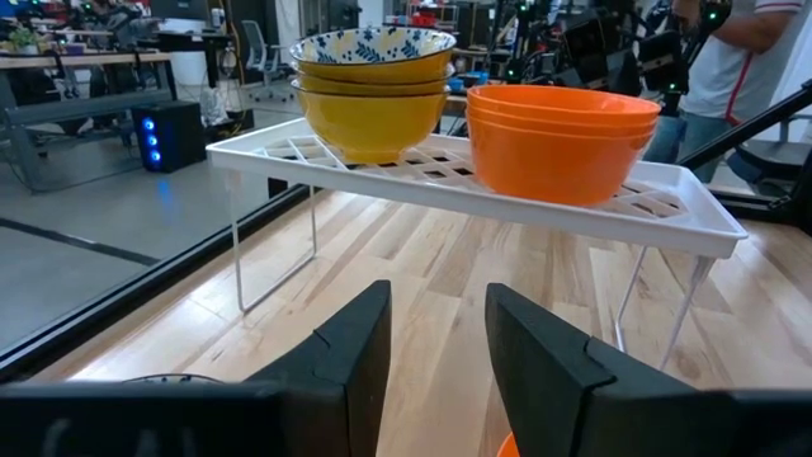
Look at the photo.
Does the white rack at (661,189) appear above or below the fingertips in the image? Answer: above
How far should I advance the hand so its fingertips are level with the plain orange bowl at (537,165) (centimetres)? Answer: 14.2 centimetres
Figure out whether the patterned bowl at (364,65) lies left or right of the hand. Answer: left
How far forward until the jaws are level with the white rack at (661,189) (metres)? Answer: 0.201 metres
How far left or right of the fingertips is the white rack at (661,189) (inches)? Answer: 7.0 inches to the right
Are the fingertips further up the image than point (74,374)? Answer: yes
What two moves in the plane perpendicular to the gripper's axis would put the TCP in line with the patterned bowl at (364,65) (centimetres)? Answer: 3.9 centimetres to the left and 6.6 centimetres up
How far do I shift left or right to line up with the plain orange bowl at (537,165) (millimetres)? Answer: 64 millimetres to the right
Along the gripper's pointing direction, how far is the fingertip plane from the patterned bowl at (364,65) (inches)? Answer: 7.2 inches
